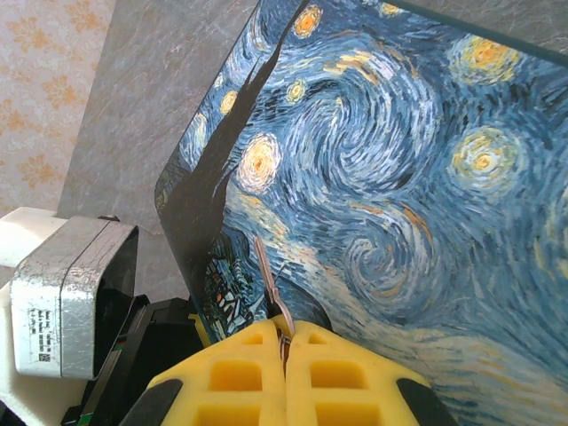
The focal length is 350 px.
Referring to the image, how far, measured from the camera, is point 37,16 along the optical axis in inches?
22.26

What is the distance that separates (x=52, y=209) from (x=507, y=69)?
708 mm

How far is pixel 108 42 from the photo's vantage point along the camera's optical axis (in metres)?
0.577

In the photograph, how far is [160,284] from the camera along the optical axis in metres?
0.303

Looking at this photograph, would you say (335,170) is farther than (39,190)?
No

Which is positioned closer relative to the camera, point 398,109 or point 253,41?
point 398,109

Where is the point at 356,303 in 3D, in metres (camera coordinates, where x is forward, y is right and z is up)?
(0.090, 0.018, -0.024)

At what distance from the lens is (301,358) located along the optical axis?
7.2 centimetres

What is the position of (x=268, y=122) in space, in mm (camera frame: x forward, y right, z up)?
(128, -7, 32)

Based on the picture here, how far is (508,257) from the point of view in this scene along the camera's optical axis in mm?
71

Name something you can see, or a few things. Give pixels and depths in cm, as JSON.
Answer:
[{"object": "key", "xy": [270, 280], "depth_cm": 10.8}]

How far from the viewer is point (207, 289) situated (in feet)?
0.439

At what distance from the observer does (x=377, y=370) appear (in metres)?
0.067

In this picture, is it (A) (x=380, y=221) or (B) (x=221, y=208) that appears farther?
(B) (x=221, y=208)

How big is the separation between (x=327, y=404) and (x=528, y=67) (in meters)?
0.080

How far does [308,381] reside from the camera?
64 millimetres

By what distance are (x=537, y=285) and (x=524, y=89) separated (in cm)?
4.2

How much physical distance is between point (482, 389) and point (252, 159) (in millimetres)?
97
